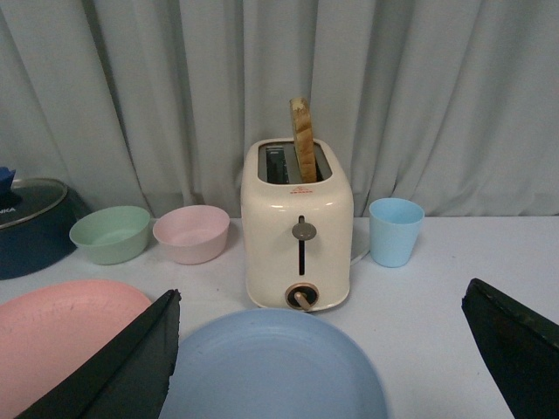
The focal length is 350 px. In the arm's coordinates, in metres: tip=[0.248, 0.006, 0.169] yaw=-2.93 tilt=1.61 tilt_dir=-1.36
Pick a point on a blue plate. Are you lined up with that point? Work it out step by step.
Blue plate: at (272, 367)
Spot straight below the gripper: below the image
Gap right in the image ~ -0.023 m
Gap up in the image ~ 0.169 m
Image right, in the arm's axes = (cos(yaw), sin(yaw)) = (cos(-2.93), sin(-2.93)) = (-0.978, -0.210)
Image up, in the arm's axes = (-sin(yaw), cos(yaw)) = (0.210, -0.978)
Move = gap right * image right + gap up * image up = -0.023 * (-0.978, -0.210) + 0.169 * (0.210, -0.978) = (0.058, -0.160) m
New position = tip + move = (0.248, 0.006) + (0.058, -0.160) = (0.306, -0.154) m
Distance to move = sqrt(0.058**2 + (-0.160)**2) = 0.170 m
Lined up (within 0.02 m)? 0.170 >= 0.02, so no
